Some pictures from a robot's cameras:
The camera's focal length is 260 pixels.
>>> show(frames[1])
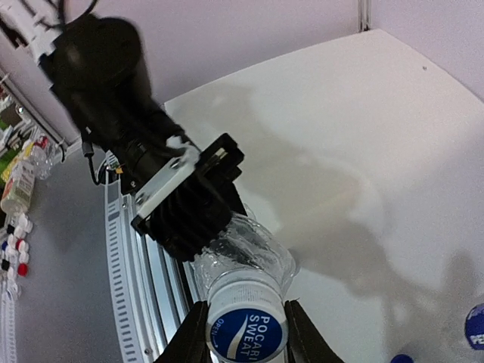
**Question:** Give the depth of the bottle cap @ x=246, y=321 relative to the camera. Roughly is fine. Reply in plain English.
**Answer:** Roughly 0.07m from the viewpoint.

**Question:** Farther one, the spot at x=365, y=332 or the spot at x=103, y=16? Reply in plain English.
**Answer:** My answer is the spot at x=103, y=16.

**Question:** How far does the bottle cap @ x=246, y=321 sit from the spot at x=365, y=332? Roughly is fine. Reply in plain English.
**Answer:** Straight line: 0.28m.

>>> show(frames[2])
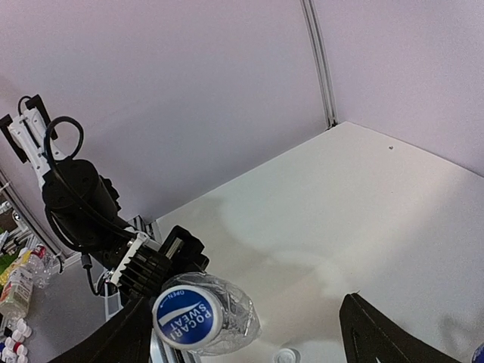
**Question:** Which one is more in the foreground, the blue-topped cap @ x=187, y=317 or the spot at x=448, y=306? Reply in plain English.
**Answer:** Looks like the blue-topped cap @ x=187, y=317.

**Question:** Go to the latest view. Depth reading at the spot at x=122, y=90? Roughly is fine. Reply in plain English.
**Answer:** I'd say 0.57m.

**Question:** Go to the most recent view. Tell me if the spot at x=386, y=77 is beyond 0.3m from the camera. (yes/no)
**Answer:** Yes

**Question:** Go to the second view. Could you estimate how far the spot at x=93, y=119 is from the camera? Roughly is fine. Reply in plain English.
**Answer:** About 0.56m.

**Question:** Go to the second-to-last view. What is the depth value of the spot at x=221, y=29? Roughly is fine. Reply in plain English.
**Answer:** Its depth is about 0.59m.

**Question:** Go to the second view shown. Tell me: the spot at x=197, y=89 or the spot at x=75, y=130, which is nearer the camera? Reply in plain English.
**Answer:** the spot at x=75, y=130

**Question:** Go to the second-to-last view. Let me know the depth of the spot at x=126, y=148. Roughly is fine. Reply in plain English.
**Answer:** It's about 0.18m away.

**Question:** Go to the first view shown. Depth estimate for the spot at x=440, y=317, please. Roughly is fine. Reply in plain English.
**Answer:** Close to 0.24m.

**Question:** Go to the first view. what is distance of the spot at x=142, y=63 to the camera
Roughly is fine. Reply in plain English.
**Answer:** Its depth is about 0.13m.

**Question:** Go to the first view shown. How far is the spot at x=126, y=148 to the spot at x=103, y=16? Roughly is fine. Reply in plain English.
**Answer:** It comes to 0.50m.

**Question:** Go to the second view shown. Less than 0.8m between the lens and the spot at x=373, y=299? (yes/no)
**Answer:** Yes

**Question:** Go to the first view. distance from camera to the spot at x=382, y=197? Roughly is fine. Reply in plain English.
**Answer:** 0.36m or so.

